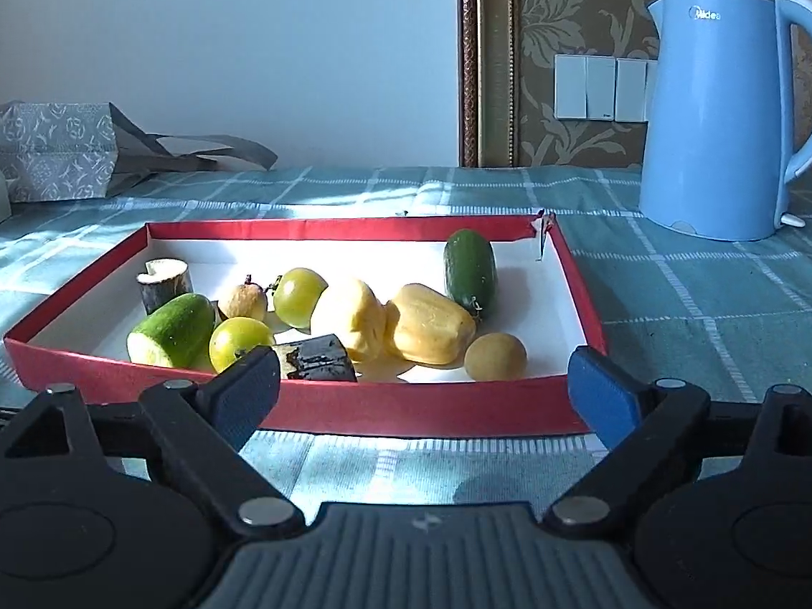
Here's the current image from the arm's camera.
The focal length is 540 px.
### Is the dark green cucumber at pixel x=471, y=270's width under 6.2 cm?
yes

### Which has the lower depth value, the dark green cucumber at pixel x=471, y=270 or the small round tan fruit at pixel x=495, y=357?
The small round tan fruit is in front.

### At what distance from the camera does the red cardboard tray at pixel x=72, y=338 appear?
Somewhere near 27.9 cm.

